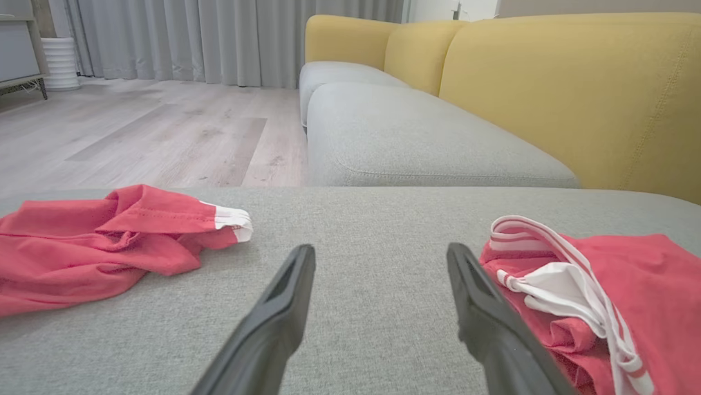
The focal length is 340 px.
Question: Which object lies further away from the lens, the spot at pixel (399,96) or the spot at pixel (120,214)?
Answer: The spot at pixel (399,96)

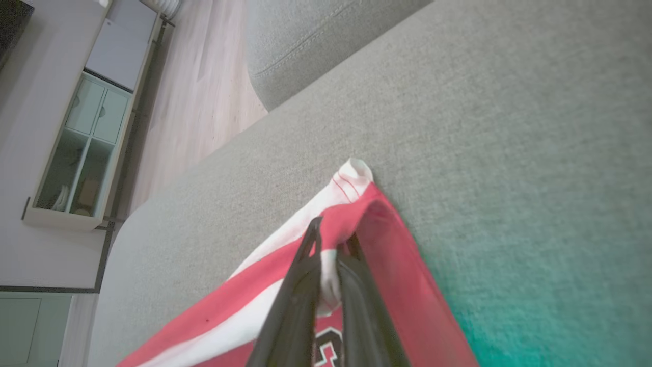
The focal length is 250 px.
Question: Which object lies further away from the lens, the spot at pixel (354,136) or the spot at pixel (505,215)?
Answer: The spot at pixel (354,136)

